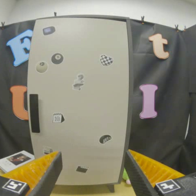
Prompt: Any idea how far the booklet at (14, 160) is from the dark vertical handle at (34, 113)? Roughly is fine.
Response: 0.49 m

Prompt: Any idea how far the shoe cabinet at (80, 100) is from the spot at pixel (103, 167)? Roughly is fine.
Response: 0.32 m

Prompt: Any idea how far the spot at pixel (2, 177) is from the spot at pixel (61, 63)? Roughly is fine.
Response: 0.41 m

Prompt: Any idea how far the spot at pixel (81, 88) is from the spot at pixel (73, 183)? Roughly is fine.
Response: 0.46 m

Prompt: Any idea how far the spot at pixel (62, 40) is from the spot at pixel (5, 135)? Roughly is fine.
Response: 0.98 m

